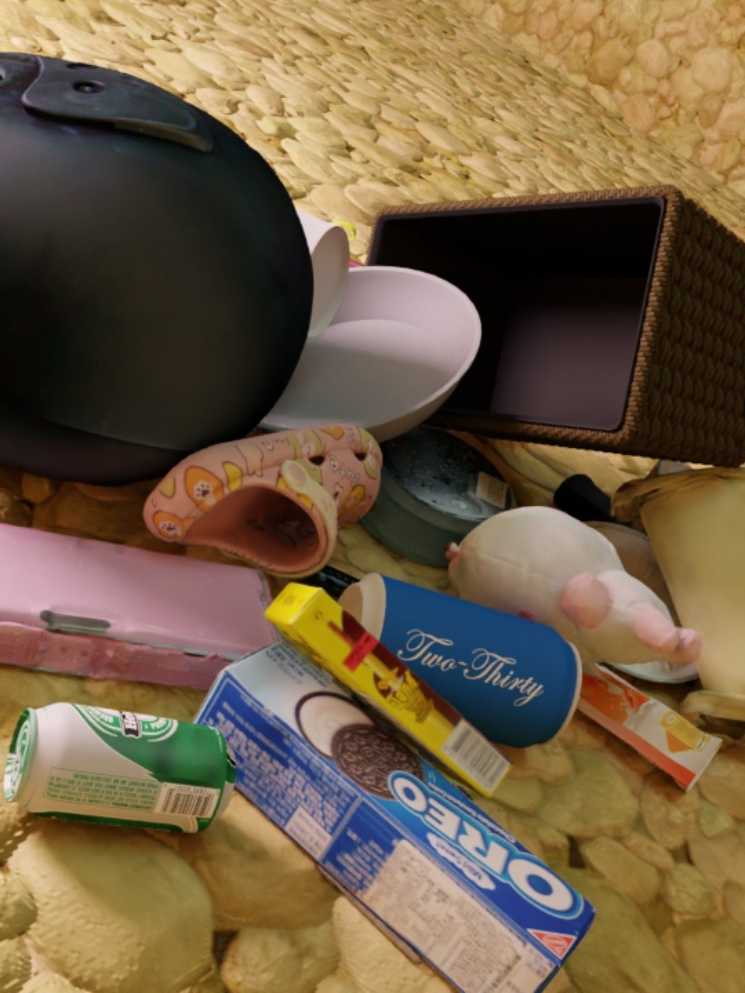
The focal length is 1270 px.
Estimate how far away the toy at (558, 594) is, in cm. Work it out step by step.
Edge pixels: (463, 539), (698, 657)
Actual size across the line of sight ≈ 17.7 cm
Size in pixels = √((698 - 463)² + (657 - 539)²) = 263 px
Depth = focal length × actual size / size in pixels = 1270 × 17.7 / 263 = 85.5 cm
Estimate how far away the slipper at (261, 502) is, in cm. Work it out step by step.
Edge pixels: (143, 519), (380, 483)
Actual size across the line of sight ≈ 15.1 cm
Size in pixels = √((380 - 143)² + (519 - 483)²) = 240 px
Depth = focal length × actual size / size in pixels = 1270 × 15.1 / 240 = 79.9 cm
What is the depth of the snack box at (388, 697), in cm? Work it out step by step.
Edge pixels: (280, 592), (497, 788)
Actual size across the line of sight ≈ 15.8 cm
Size in pixels = √((497 - 280)² + (788 - 592)²) = 292 px
Depth = focal length × actual size / size in pixels = 1270 × 15.8 / 292 = 68.7 cm
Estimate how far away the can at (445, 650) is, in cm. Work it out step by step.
Edge pixels: (370, 574), (559, 732)
Actual size across the line of sight ≈ 15.1 cm
Size in pixels = √((559 - 370)² + (732 - 574)²) = 246 px
Depth = focal length × actual size / size in pixels = 1270 × 15.1 / 246 = 78.0 cm
